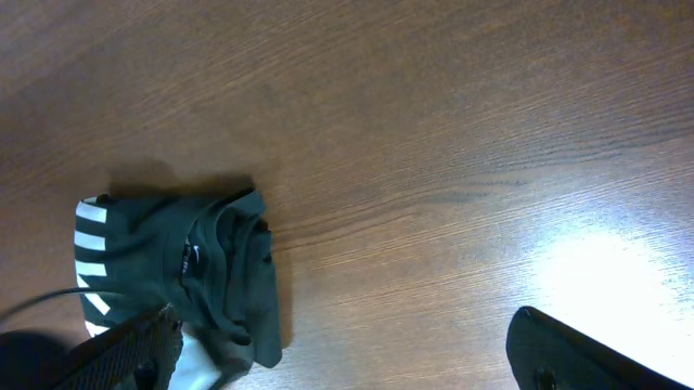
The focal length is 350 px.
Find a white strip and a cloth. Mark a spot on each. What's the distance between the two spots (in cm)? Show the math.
White strip: at (92, 212), depth ≈ 36.7 cm
Cloth: at (169, 249), depth ≈ 36.2 cm
Gap in the image plane ≈ 9.2 cm
Depth gap = 36.7 − 36.2 = 0.5 cm
Straight-line distance = √(gap in the image plane² + depth gap²) = √(9.2² + 0.5²) = 9.2 cm
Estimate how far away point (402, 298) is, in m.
0.364
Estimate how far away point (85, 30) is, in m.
0.362
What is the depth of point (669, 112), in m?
0.278
